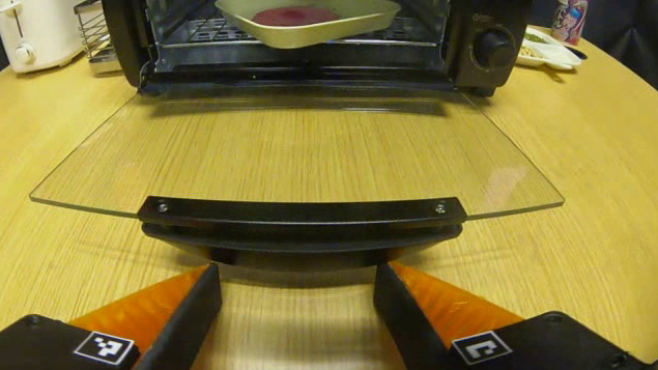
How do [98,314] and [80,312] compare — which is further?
[80,312]

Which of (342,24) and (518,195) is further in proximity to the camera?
(342,24)

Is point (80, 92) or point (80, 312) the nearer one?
point (80, 312)

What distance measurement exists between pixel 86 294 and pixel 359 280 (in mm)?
137

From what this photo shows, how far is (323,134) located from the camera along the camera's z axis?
0.225m

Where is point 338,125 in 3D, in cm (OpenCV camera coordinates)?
(0.7, -4.7, 23.2)

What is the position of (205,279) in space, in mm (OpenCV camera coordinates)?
(-50, 47, 127)

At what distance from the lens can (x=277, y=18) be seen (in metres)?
0.235

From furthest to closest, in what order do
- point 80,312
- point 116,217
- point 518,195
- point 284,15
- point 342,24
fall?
point 284,15
point 342,24
point 518,195
point 116,217
point 80,312

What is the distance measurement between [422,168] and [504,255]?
0.080 meters

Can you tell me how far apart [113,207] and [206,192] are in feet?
0.199

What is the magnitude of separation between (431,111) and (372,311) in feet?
0.587

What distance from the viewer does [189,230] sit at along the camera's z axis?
4.82 inches

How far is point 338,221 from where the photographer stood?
0.118 metres

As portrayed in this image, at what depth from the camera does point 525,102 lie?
26.5cm

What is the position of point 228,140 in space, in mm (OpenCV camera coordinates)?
(-69, -34, 217)

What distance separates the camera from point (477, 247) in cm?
16.0

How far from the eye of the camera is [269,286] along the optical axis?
147 millimetres

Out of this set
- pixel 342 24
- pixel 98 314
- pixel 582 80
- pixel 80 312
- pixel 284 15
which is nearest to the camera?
pixel 98 314

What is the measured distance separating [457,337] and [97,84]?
0.375m

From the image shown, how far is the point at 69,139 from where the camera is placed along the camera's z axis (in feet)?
0.682

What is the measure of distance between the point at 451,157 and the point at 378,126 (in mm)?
58

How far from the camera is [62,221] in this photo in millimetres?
155
